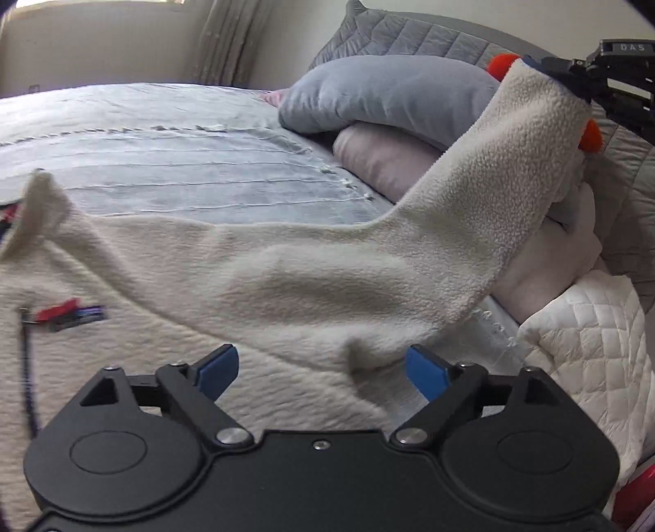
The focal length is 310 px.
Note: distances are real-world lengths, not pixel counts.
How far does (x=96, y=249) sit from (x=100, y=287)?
4.0 cm

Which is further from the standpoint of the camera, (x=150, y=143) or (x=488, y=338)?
(x=150, y=143)

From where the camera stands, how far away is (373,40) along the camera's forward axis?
1044 mm

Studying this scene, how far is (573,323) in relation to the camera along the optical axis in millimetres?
286

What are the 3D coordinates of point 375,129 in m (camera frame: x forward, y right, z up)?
(0.563, 0.115, 0.300)

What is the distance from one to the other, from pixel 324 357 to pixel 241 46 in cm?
229.6

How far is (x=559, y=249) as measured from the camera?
376 mm

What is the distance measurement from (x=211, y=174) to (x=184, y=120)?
0.303 m

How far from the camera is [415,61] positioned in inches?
20.05

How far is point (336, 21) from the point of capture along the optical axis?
4.092 ft

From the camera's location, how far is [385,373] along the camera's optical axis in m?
0.251

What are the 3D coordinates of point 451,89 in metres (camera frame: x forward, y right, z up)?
(0.407, 0.224, 0.318)

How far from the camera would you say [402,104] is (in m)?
0.460

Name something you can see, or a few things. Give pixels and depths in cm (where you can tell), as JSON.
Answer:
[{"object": "cream fleece pullover", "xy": [172, 348], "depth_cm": 17.9}, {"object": "white quilt", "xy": [585, 339]}, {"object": "grey pillow", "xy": [389, 94], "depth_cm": 47.3}]

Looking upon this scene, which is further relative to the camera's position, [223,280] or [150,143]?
[150,143]

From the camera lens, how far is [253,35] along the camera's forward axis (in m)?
1.644

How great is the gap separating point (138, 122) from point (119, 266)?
0.502m

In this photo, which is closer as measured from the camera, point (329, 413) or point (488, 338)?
point (329, 413)
